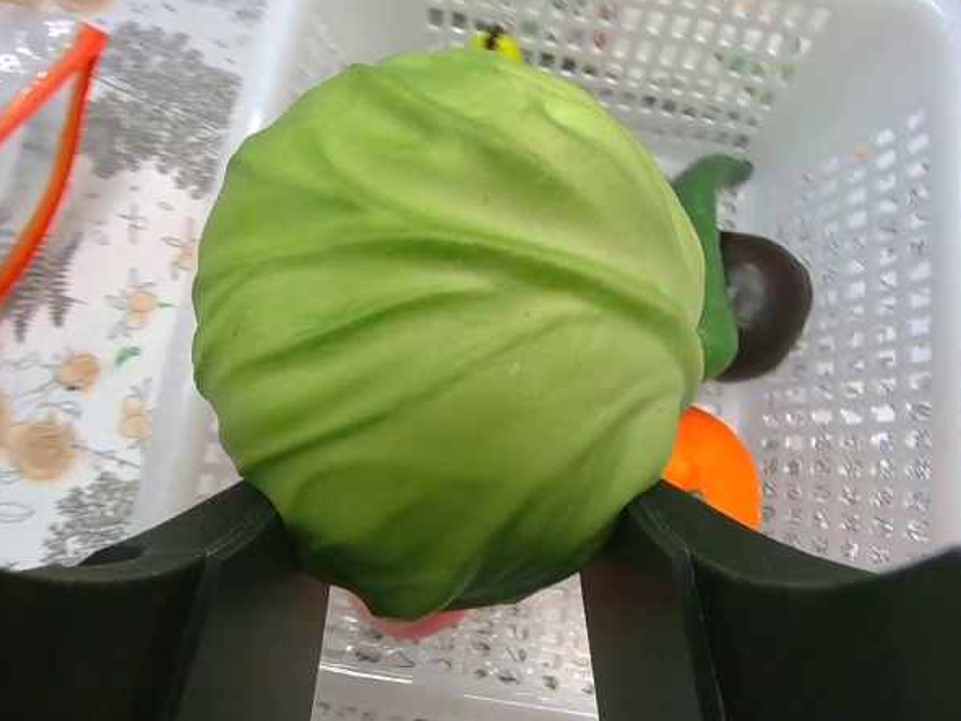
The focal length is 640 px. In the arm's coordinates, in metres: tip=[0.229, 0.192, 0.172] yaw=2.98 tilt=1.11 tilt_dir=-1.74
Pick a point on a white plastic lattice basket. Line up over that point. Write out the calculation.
White plastic lattice basket: at (830, 72)
Going straight down, the gripper lands at: (458, 438)
Error right in the picture: about 0.158 m
Error up in the picture: about 0.164 m
Picture right, in the arm's axes = (cos(yaw), sin(yaw)) = (cos(2.98), sin(2.98)) = (-0.987, 0.161)
Picture up, in the arm's axes = (-sin(yaw), cos(yaw)) = (-0.161, -0.987)
Move = error right * picture right + error up * picture up = 0.158 * (-0.987, 0.161) + 0.164 * (-0.161, -0.987) = (-0.182, -0.136) m
Goal = tip + move = (0.229, 0.192) + (-0.182, -0.136) = (0.047, 0.056) m
Distance to move = sqrt((-0.182)^2 + (-0.136)^2) = 0.227 m
Lined up before moving (within 0.02 m)? 0.227 >= 0.02, so no
